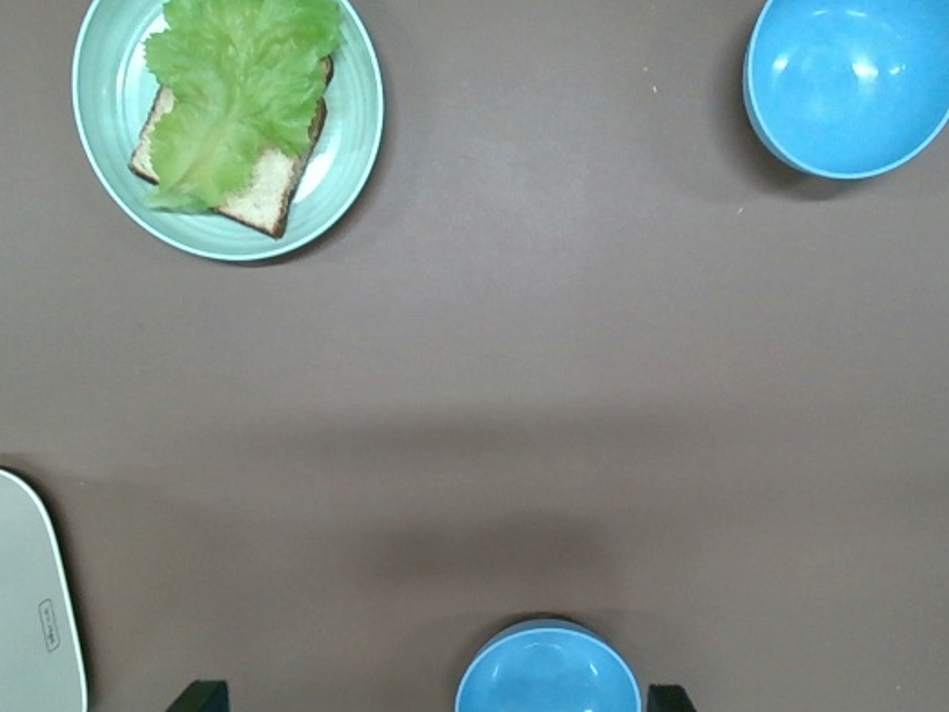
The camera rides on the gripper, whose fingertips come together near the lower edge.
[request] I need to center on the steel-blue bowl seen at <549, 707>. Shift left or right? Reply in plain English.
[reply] With respect to the fingers, the steel-blue bowl seen at <549, 707> is located on the right.
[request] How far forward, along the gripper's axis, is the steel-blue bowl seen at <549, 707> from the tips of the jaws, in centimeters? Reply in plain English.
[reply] In the pointing direction, the distance still to close between the jaws and the steel-blue bowl seen at <549, 707> is 37.4 cm.
